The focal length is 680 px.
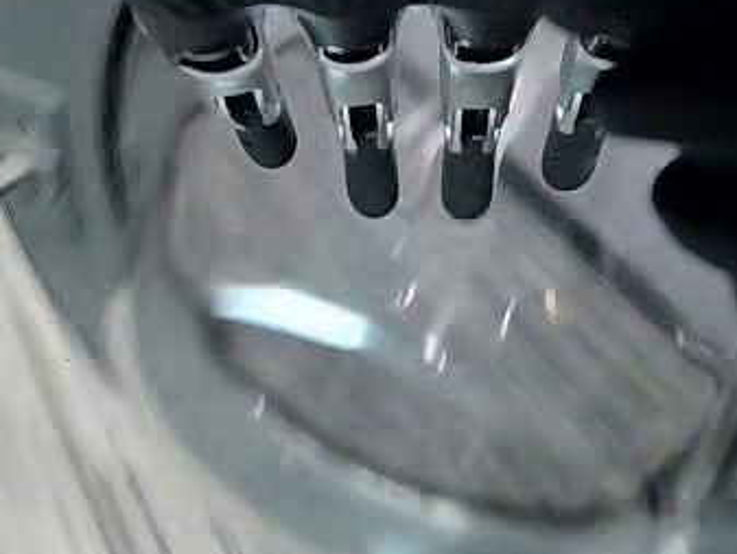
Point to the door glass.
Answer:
(420, 388)

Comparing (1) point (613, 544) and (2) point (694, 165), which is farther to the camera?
(1) point (613, 544)

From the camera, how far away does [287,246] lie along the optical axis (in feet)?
0.973

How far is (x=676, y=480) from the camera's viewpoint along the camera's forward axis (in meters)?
0.255

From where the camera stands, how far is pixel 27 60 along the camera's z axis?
0.249m

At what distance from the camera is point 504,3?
8.2cm

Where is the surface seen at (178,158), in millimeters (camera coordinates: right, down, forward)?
(-72, -45, 271)

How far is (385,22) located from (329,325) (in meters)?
0.206

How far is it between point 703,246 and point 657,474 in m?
0.224

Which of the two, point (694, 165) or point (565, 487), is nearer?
point (694, 165)

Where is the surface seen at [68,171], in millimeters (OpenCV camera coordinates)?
(-114, -40, 277)

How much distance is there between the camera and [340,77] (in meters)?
0.139

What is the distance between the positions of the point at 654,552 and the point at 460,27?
240 millimetres

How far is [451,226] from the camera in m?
0.279

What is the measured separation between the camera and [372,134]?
0.161m

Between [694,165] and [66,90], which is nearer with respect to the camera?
[694,165]

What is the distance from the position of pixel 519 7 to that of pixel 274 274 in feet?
0.754

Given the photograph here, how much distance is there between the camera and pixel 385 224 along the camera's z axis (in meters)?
0.284
